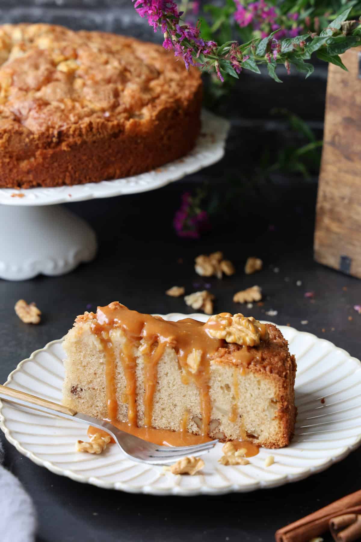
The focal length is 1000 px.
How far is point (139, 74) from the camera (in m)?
0.647
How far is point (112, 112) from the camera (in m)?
0.612
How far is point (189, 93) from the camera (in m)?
0.650
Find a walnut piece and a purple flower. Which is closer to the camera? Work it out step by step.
Walnut piece: at (237, 329), depth: about 45.7 cm
Purple flower: at (190, 218), depth: about 71.6 cm
Comparison: 45.7 < 71.6
Closer: walnut piece
